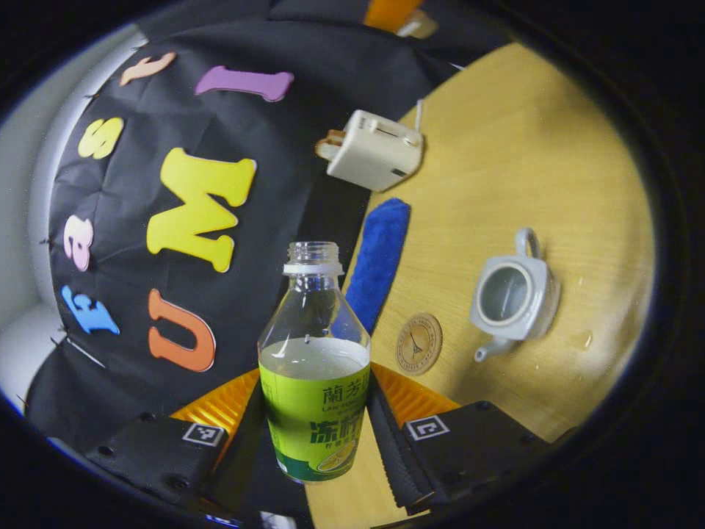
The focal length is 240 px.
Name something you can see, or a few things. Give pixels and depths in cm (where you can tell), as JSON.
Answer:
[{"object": "blue towel", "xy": [378, 254], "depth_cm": 40.3}, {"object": "round coaster", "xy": [418, 344], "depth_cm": 26.2}, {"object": "white toaster", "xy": [372, 150], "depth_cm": 34.3}, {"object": "green-labelled water bottle", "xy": [314, 367]}, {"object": "white teapot", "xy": [512, 293]}]

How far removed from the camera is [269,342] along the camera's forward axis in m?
0.095

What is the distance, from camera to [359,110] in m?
0.328

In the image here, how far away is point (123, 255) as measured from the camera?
0.412 m

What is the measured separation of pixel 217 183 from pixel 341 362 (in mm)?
535

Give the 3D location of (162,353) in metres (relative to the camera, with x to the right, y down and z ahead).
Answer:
(-0.554, 0.310, 0.482)

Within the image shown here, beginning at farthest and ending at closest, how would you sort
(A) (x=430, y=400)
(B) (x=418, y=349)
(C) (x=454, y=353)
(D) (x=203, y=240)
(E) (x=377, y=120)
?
(D) (x=203, y=240) → (E) (x=377, y=120) → (B) (x=418, y=349) → (C) (x=454, y=353) → (A) (x=430, y=400)

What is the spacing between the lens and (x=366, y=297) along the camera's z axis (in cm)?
40.8

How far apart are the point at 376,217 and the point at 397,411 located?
39.4 centimetres

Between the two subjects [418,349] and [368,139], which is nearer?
[418,349]

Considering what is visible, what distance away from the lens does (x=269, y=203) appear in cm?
49.0

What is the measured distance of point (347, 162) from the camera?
0.390 m

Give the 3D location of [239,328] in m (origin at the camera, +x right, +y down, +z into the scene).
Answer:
(-0.282, 0.188, 0.527)

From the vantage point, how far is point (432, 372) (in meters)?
0.219

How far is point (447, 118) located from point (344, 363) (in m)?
0.431

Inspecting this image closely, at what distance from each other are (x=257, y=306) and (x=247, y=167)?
38.2 cm

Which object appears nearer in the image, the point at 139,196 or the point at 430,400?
the point at 430,400

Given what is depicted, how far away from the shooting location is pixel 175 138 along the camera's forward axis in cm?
38.8
